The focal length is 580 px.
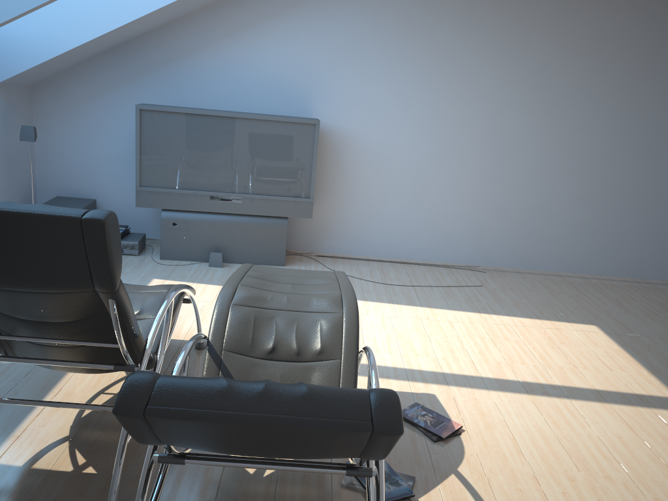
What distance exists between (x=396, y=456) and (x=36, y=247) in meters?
1.91

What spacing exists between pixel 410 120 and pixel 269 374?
3.88m

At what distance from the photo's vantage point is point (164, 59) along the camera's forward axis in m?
5.67

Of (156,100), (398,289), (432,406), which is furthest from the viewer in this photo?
(156,100)

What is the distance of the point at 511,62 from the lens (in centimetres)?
573

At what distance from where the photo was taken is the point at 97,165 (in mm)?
5937

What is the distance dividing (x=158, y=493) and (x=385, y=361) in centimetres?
212

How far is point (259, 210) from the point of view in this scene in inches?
221

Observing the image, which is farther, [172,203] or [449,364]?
[172,203]

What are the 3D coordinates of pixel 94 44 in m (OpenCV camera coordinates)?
(-2.13, -1.84, 5.15)

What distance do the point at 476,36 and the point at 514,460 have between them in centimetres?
419

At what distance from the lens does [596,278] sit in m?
6.34

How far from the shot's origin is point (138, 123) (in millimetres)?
5290

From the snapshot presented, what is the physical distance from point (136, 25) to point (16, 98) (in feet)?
4.56

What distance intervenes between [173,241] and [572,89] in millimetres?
4235

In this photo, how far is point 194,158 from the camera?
544 centimetres

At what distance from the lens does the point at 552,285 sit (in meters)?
5.96

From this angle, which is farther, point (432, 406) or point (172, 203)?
point (172, 203)

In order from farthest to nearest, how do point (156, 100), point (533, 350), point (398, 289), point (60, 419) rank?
point (156, 100), point (398, 289), point (533, 350), point (60, 419)

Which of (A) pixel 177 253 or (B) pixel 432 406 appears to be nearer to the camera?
(B) pixel 432 406

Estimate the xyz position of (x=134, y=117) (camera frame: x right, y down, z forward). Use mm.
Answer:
(-2003, -1334, 5815)

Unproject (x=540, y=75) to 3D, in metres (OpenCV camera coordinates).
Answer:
(2.06, -1.74, 5.76)

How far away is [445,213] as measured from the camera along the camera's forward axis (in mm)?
6126
